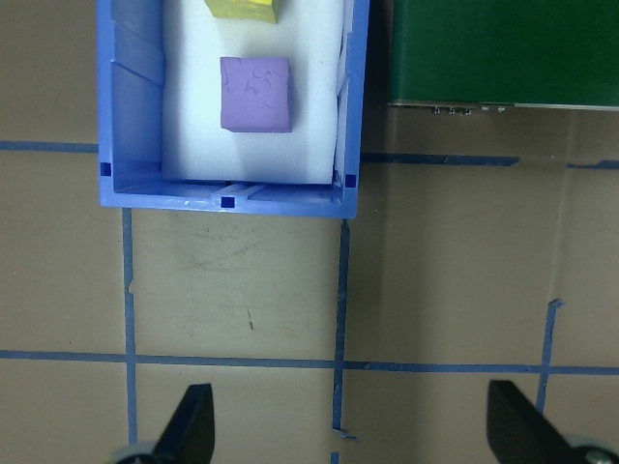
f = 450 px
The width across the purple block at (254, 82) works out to 2 inches.
